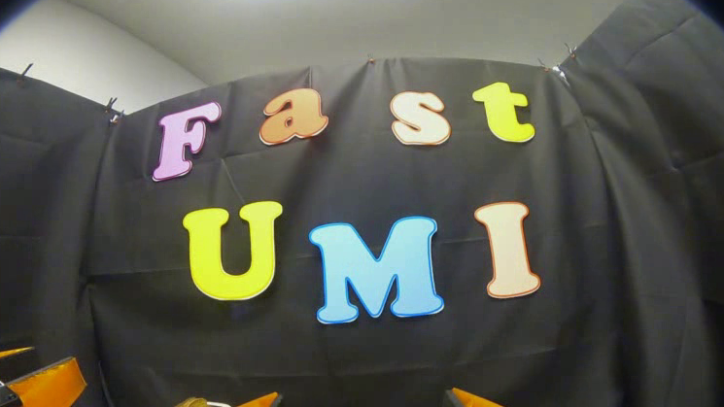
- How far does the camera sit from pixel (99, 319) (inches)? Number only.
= 28.2
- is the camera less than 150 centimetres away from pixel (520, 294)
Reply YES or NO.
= YES
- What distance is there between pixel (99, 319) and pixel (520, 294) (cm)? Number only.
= 135.4
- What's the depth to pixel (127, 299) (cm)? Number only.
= 77.7
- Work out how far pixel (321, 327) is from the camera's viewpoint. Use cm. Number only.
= 75.7
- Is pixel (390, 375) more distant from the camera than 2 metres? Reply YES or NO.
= NO
